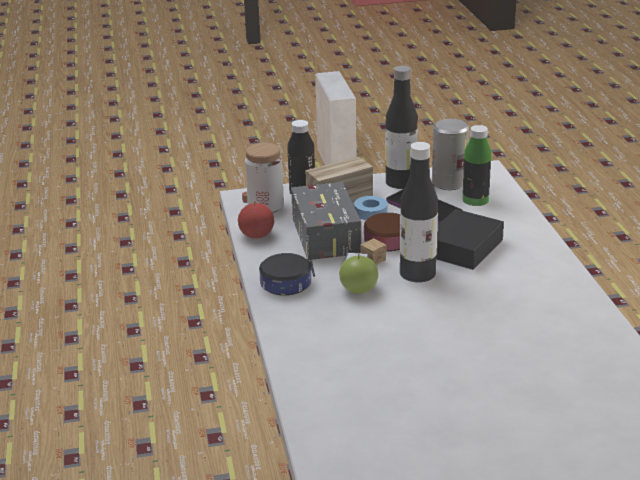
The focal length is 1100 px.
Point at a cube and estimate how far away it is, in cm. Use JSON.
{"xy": [374, 250], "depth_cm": 183.2}
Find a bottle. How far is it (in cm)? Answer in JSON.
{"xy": [300, 154], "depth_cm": 203.0}
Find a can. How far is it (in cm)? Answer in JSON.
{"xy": [384, 229], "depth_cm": 188.4}
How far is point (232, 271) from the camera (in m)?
3.121
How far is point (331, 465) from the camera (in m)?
1.414
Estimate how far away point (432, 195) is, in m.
1.735
